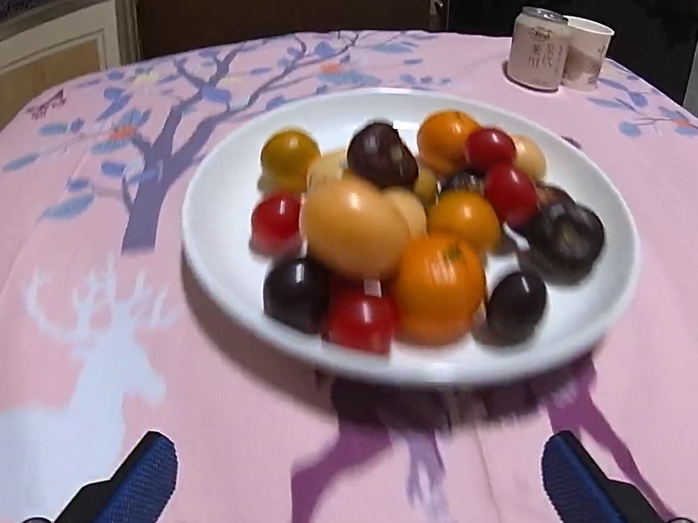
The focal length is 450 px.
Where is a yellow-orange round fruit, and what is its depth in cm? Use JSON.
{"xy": [439, 287], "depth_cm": 17.9}
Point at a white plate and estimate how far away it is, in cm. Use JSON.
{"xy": [224, 187], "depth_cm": 25.4}
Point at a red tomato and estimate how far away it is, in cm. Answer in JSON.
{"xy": [488, 148], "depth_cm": 23.9}
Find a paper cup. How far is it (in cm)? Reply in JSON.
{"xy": [590, 39], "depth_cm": 39.8}
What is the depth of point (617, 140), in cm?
37.3
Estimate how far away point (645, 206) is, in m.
0.298
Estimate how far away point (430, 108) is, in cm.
32.2
